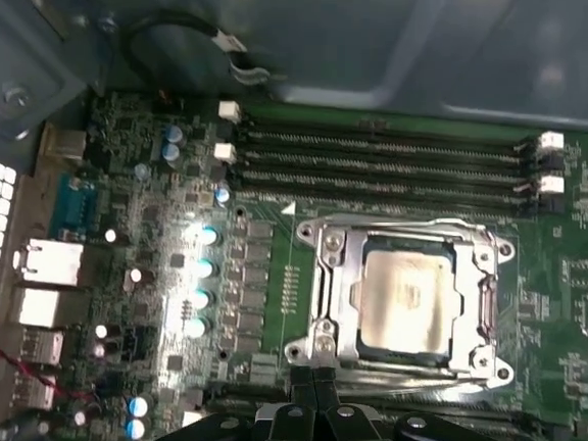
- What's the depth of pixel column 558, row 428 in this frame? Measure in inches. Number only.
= 6.3
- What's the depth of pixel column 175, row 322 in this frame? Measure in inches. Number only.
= 7.2
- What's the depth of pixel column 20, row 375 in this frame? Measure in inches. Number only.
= 6.4
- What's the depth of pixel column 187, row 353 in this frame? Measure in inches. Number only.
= 7.1
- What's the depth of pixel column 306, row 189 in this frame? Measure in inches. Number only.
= 7.6
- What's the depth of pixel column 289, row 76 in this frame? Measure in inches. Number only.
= 7.4
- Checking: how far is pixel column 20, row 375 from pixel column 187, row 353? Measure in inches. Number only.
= 2.7
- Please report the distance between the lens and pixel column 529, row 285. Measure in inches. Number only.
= 7.4
